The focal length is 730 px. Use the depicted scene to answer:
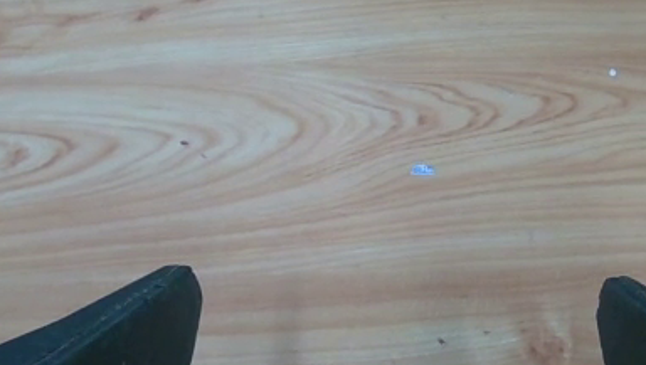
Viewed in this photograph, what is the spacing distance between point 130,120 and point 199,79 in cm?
3.0

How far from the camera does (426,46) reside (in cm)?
27.8

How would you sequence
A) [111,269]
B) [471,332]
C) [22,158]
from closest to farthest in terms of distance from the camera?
[471,332] → [111,269] → [22,158]

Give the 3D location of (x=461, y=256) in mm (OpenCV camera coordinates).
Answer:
(45, 24, 230)

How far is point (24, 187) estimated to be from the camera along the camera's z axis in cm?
26.6

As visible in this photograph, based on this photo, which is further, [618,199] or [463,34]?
[463,34]

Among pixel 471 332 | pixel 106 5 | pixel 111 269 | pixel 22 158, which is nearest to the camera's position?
pixel 471 332

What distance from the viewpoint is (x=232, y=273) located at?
23.8 cm

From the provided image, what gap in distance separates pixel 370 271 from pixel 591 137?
0.301ft

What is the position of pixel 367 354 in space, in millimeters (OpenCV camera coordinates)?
(14, 52, 217)

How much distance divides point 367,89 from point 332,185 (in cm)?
4.3

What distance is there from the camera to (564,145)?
24.7cm

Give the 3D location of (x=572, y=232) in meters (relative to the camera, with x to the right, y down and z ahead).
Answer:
(0.081, 0.016, 0.229)

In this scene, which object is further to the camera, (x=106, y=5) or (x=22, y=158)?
(x=106, y=5)

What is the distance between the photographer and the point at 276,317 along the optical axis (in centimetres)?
22.8

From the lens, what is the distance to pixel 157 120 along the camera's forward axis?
0.274 m

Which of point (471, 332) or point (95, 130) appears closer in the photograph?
point (471, 332)

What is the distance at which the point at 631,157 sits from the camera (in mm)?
241

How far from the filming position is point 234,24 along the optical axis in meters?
0.295

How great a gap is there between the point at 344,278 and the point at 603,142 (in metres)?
0.102

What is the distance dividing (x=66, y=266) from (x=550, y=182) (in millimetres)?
164

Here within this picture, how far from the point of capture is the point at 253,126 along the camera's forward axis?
0.268 m

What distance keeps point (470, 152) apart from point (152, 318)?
0.148 m
